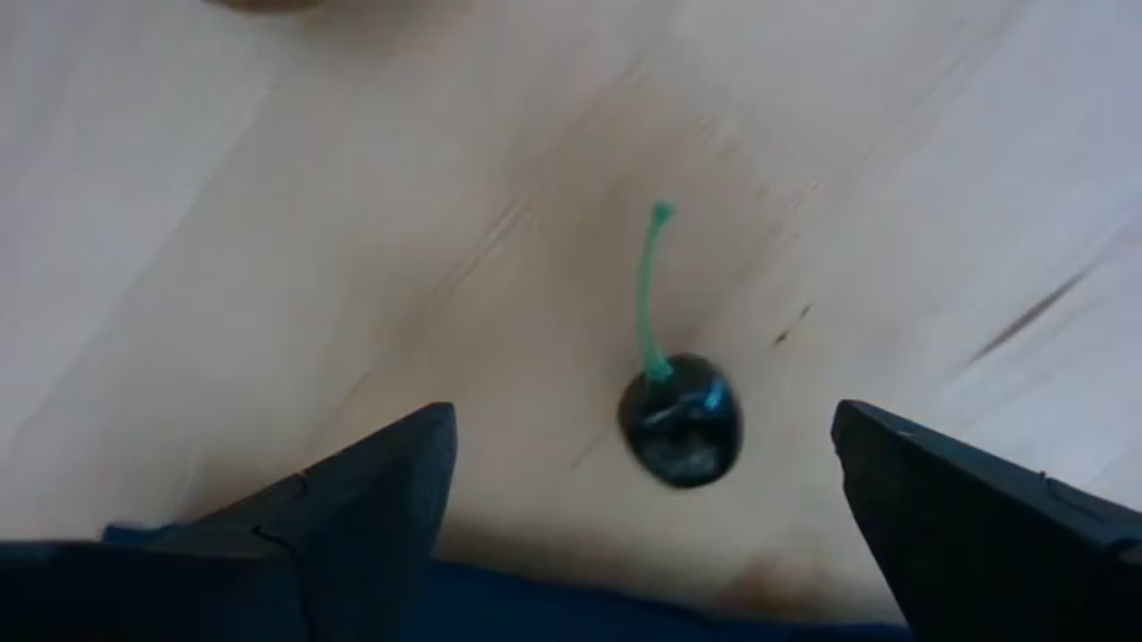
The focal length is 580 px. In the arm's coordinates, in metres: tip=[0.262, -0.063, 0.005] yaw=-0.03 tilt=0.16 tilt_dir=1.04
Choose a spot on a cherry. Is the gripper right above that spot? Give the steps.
Cherry: pixel (680, 423)
Where the gripper would land: (628, 424)
Gap right in the image ≈ 0.009 m
Gap up in the image ≈ 0.001 m
Image right, in the arm's axes = (cos(yaw), sin(yaw)) = (cos(-0.03), sin(-0.03)) = (1.000, -0.030)
Image up, in the arm's axes = (-sin(yaw), cos(yaw)) = (0.030, 1.000)
Move = gap right * image right + gap up * image up = 0.009 * (1.000, -0.030) + 0.001 * (0.030, 1.000) = (0.009, 0.001) m
Target = tip + move = (0.262, -0.063) + (0.009, 0.001) = (0.271, -0.062) m
Length of the move = sqrt(0.009^2 + 0.001^2) = 0.009 m
Lined up (within 0.02 m)? 0.009 < 0.02, so yes
